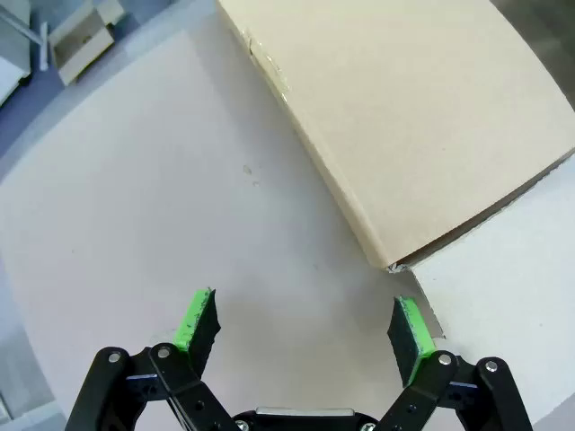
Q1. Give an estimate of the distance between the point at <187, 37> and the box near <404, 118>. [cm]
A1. 25.4

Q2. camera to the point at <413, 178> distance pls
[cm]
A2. 14.9

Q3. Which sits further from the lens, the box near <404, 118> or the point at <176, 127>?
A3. point at <176, 127>

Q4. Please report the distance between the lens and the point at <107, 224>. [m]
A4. 0.271

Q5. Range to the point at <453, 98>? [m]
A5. 0.151

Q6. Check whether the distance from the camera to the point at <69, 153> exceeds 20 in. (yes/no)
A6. no

